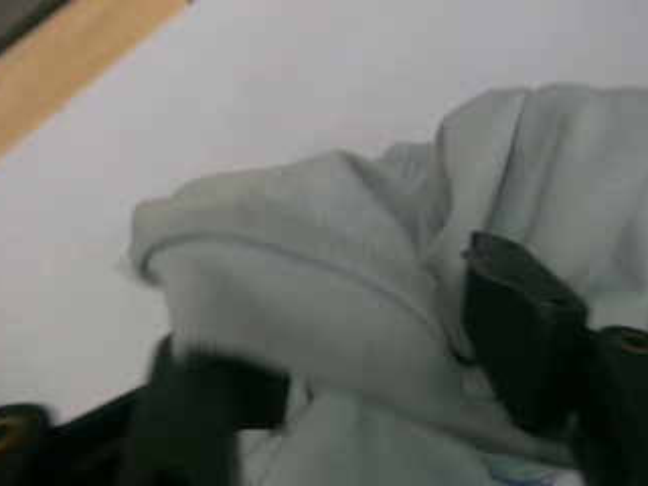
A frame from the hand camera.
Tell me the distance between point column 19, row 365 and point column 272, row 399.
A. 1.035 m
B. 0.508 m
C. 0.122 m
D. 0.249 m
D. 0.249 m
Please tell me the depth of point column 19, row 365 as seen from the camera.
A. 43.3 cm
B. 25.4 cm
B. 25.4 cm
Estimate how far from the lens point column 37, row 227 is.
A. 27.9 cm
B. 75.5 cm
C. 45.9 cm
A. 27.9 cm
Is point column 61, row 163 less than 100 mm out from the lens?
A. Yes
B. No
B. No
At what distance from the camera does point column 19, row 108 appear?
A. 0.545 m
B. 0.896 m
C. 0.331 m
C. 0.331 m
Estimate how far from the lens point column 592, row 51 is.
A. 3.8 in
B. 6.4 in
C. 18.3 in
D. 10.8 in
D. 10.8 in
